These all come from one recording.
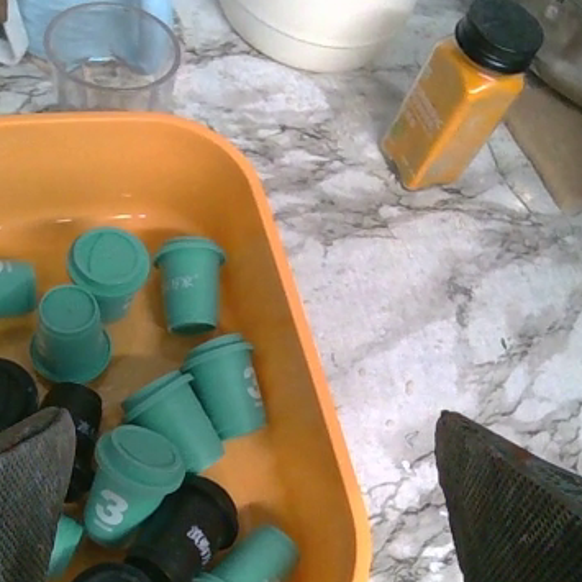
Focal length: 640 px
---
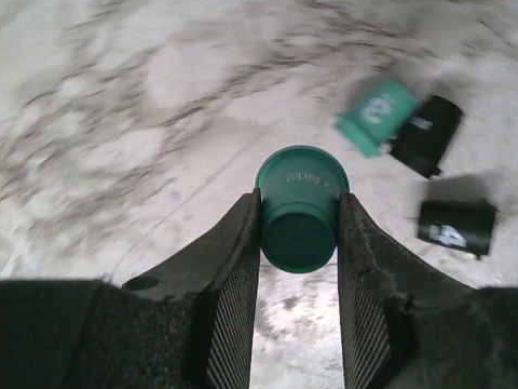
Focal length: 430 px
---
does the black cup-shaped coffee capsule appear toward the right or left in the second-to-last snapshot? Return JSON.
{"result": "left"}
